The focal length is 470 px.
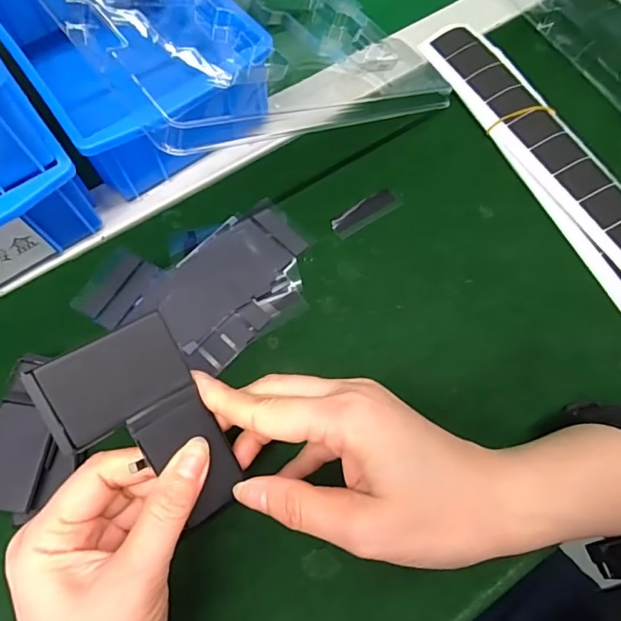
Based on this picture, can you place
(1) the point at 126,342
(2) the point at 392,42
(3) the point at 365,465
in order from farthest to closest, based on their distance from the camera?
(2) the point at 392,42
(1) the point at 126,342
(3) the point at 365,465

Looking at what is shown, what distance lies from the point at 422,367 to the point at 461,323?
0.04 m

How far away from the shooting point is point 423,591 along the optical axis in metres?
0.23

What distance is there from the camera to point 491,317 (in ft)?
0.94

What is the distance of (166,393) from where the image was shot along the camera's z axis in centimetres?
20.7

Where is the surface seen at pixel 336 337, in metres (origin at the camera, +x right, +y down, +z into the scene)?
(0.016, 0.017, 0.286)

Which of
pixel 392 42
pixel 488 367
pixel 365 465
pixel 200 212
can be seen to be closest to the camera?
pixel 365 465

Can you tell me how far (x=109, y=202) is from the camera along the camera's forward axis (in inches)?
12.68

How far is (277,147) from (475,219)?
148 mm

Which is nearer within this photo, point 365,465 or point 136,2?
point 365,465

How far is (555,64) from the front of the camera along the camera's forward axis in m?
0.37

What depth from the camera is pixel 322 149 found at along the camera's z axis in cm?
33.9

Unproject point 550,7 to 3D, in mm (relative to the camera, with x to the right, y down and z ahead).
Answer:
(193, -244, 377)

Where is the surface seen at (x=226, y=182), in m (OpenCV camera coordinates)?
(-0.059, -0.090, 0.329)

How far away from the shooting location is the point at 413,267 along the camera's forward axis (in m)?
0.30

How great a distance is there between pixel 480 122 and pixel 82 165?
281 mm

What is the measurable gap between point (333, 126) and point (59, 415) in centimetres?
26.5

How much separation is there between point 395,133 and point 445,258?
0.357ft

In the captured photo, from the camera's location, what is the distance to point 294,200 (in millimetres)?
323

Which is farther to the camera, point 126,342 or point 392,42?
point 392,42

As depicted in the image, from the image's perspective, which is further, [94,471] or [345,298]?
[345,298]

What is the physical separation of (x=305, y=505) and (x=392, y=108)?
288 mm

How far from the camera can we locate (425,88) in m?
0.35
